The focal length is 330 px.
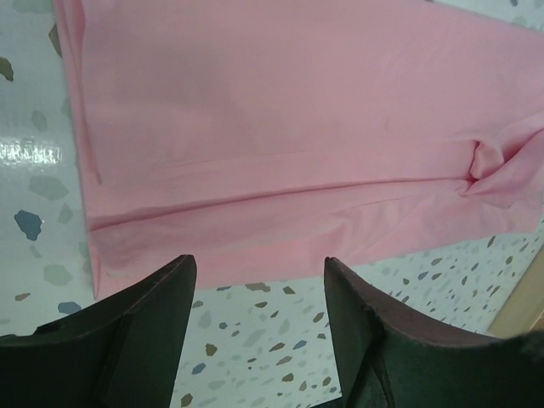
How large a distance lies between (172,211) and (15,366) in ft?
0.664

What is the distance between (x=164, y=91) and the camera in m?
0.204

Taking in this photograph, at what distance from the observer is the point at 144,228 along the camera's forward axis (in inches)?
9.43

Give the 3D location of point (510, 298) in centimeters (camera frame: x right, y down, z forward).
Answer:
(44.4, 17.5, 62.4)

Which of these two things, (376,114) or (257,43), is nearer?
(257,43)

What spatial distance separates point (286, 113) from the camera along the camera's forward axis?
9.72 inches

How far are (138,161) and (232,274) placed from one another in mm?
130

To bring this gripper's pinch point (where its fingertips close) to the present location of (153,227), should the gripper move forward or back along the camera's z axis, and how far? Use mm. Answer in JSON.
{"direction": "forward", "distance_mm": 94}

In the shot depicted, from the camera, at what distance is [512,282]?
23.61 inches

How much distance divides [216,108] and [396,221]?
234 millimetres

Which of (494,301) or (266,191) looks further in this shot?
(494,301)

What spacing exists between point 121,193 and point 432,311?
1.571 feet

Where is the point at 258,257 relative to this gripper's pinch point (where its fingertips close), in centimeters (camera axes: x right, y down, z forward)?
(-0.9, 2.2, 15.2)

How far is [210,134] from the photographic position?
0.229 meters

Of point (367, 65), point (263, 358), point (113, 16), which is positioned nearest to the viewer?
point (113, 16)

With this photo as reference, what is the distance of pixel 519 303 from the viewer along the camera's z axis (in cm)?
61.8

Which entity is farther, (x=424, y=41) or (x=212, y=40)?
(x=424, y=41)

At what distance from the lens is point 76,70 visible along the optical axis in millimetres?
180

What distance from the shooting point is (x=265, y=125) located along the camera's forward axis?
244mm

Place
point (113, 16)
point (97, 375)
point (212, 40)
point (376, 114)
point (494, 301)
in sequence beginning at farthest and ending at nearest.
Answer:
point (494, 301), point (376, 114), point (212, 40), point (113, 16), point (97, 375)

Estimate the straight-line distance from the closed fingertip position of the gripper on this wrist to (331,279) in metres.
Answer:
0.035

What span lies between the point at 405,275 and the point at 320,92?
28.2 centimetres

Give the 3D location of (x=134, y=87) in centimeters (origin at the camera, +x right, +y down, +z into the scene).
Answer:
(-8.5, -7.1, 19.6)

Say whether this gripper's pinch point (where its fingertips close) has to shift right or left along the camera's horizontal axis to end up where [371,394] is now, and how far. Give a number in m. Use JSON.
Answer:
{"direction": "right", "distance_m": 0.031}

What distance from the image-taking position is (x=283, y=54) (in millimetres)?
226

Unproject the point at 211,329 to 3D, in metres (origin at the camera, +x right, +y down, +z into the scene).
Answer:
(-0.063, 0.117, 0.315)

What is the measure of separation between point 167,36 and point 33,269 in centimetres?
17.4
